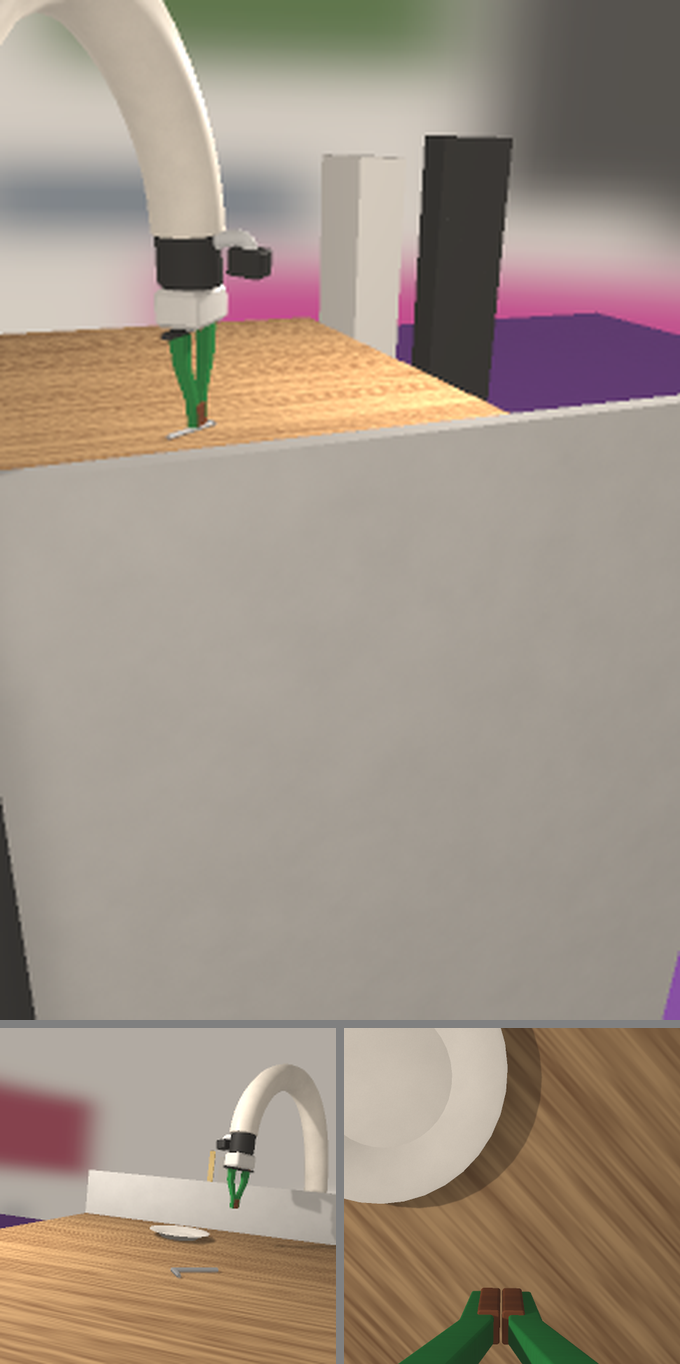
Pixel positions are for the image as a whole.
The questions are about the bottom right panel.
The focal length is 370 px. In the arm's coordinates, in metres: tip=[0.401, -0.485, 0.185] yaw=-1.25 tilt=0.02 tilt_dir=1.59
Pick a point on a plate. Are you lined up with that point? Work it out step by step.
Plate: at (376, 1104)
Spot straight below the gripper: (503, 1247)
Offset right in the picture: about -0.081 m
Offset up in the picture: about 0.091 m
Picture right, in the arm's axes = (cos(yaw), sin(yaw)) = (cos(-1.25), sin(-1.25)) = (0.315, -0.949)
Picture up, in the arm's axes = (-sin(yaw), cos(yaw)) = (0.949, 0.315)
Move = offset right * picture right + offset up * picture up = -0.081 * (0.315, -0.949) + 0.091 * (0.949, 0.315) = (0.061, 0.106) m
Target = tip + move = (0.401, -0.485) + (0.061, 0.106) = (0.462, -0.379) m
Length of the move = sqrt(0.061^2 + 0.106^2) = 0.122 m
Lined up (within 0.02 m)? 0.122 >= 0.02, so no
